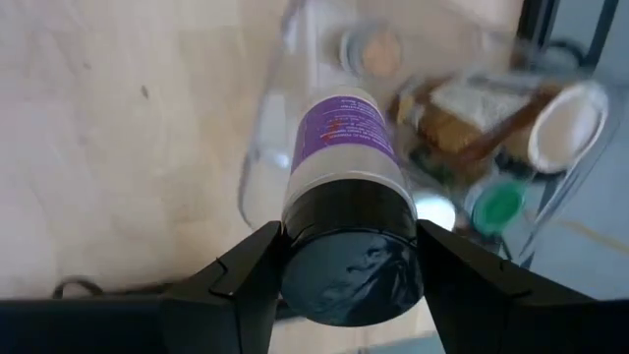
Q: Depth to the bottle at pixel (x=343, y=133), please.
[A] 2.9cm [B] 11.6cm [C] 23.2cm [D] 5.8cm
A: B
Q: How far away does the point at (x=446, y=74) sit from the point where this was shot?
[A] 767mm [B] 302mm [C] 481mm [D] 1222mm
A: B
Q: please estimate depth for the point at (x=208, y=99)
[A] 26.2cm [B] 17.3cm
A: A
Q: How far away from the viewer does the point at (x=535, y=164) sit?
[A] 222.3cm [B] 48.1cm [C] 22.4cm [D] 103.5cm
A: C
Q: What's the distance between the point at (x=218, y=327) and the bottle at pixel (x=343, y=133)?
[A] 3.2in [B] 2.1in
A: A
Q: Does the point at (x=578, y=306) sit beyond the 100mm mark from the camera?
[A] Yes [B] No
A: B
